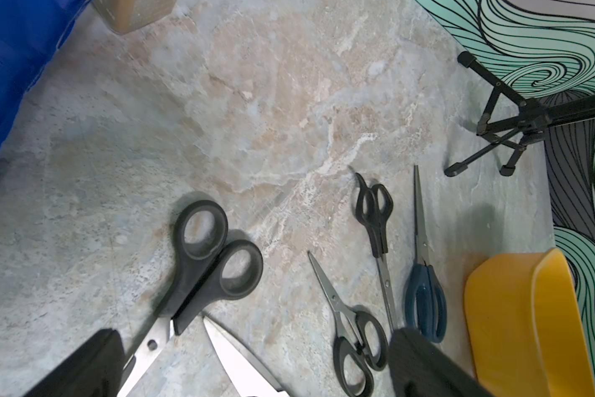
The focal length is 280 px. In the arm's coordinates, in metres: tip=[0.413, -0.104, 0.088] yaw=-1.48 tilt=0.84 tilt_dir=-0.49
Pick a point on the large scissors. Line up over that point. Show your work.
Large scissors: pixel (201, 285)
Going straight down, the gripper lands at: (186, 304)
Error right in the picture: about 0.008 m
Error up in the picture: about 0.009 m
Picture right, in the arm's axes = (cos(yaw), sin(yaw)) = (cos(-1.48), sin(-1.48)) = (0.091, -0.996)
Picture up, in the arm's axes = (-sin(yaw), cos(yaw)) = (0.996, 0.091)
Move = error right * picture right + error up * picture up = 0.008 * (0.091, -0.996) + 0.009 * (0.996, 0.091) = (0.010, -0.007) m
Goal = tip + move = (0.413, -0.104) + (0.010, -0.007) = (0.423, -0.111) m
Distance to move = sqrt(0.010^2 + (-0.007)^2) = 0.012 m
Lined up before the move (within 0.02 m)? 0.012 < 0.02, so yes
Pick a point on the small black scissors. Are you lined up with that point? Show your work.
Small black scissors: pixel (351, 344)
Going straight down, the gripper lands at: (186, 304)
Error right in the picture: about 0.141 m
Error up in the picture: about -0.042 m
Picture right, in the arm's axes = (cos(yaw), sin(yaw)) = (cos(-1.48), sin(-1.48)) = (0.091, -0.996)
Picture up, in the arm's axes = (-sin(yaw), cos(yaw)) = (0.996, 0.091)
Move = error right * picture right + error up * picture up = 0.141 * (0.091, -0.996) + (-0.042) * (0.996, 0.091) = (-0.029, -0.144) m
Goal = tip + move = (0.413, -0.104) + (-0.029, -0.144) = (0.384, -0.248) m
Distance to move = sqrt((-0.029)^2 + (-0.144)^2) = 0.147 m
Lined up (within 0.02 m)? 0.147 >= 0.02, so no
